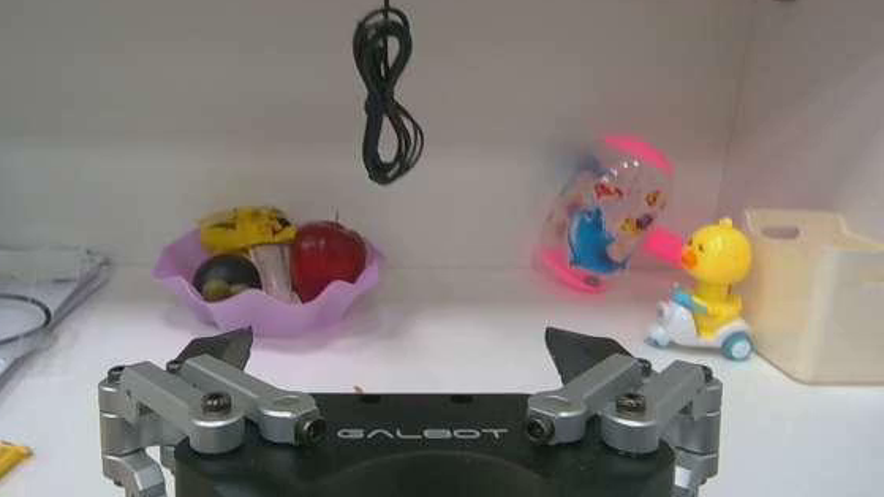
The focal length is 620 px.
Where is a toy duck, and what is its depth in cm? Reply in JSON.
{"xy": [706, 315], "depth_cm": 54.7}
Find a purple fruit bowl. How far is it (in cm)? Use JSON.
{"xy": [253, 311], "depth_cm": 51.5}
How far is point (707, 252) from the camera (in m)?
0.538
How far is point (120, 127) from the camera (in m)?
0.663
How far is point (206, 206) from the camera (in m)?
0.694
